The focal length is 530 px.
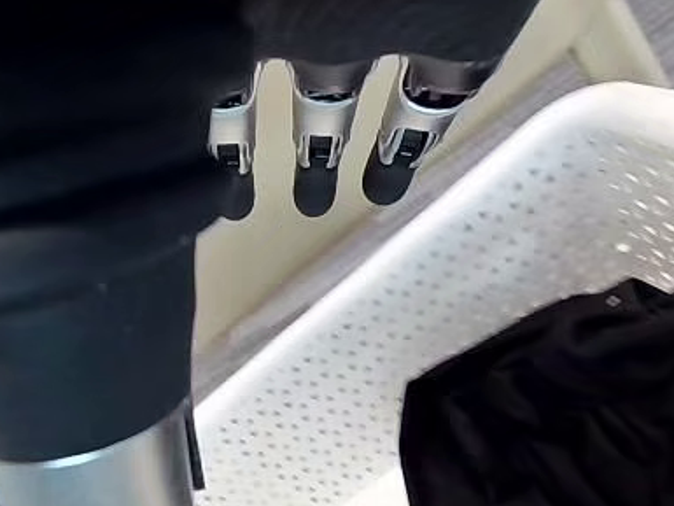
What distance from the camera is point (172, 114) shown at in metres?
0.056

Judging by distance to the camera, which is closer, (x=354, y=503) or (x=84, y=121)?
(x=84, y=121)

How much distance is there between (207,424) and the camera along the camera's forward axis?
0.277m

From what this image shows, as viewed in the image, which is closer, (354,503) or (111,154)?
(111,154)

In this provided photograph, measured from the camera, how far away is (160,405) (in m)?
0.061

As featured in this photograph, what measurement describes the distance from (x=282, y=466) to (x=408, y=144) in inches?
8.70

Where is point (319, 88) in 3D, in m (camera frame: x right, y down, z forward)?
(-0.005, -0.040, 0.141)

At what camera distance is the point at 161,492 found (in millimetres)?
63

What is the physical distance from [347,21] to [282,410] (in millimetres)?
242

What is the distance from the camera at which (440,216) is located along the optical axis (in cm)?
26.1

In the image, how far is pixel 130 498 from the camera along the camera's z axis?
0.060 meters

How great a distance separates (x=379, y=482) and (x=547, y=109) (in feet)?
0.729

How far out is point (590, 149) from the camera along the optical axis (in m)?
0.252

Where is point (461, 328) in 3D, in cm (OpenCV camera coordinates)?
(6.3, 4.0, 28.7)

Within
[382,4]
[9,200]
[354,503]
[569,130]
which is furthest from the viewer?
[354,503]

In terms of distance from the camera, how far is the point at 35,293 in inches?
1.95

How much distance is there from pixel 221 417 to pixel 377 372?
0.089 m
